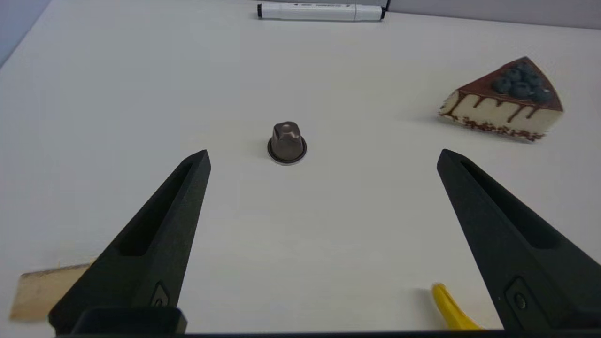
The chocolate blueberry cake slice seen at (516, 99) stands 51 millimetres high.
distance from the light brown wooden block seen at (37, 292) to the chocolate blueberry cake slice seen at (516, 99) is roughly 388 millimetres
